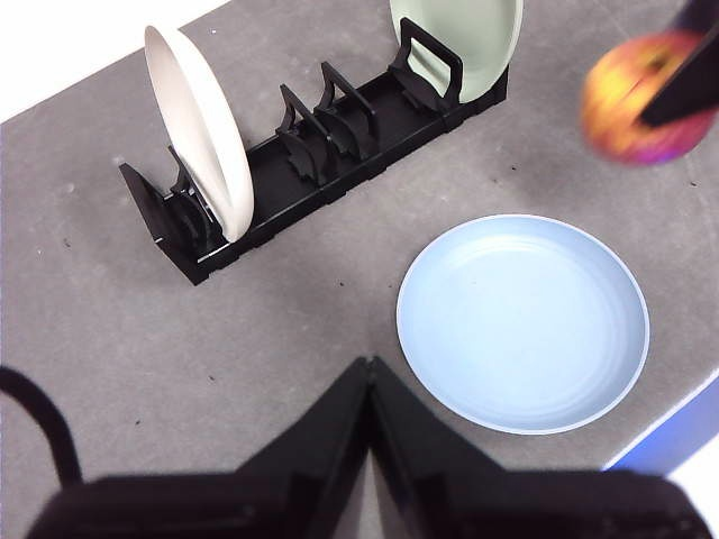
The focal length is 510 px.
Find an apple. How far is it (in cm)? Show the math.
Location: (630, 73)
Opposite edges: (634, 38), (654, 163)
Span in the image = √((654 − 634)² + (163 − 38)²) = 127 px
Actual span ≈ 6.0 cm
Depth = focal length × actual span / span in the image = 510 × 6.0 / 127 = 24.1 cm
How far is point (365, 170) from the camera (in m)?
0.542
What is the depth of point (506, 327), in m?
0.436
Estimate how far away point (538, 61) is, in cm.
59.7
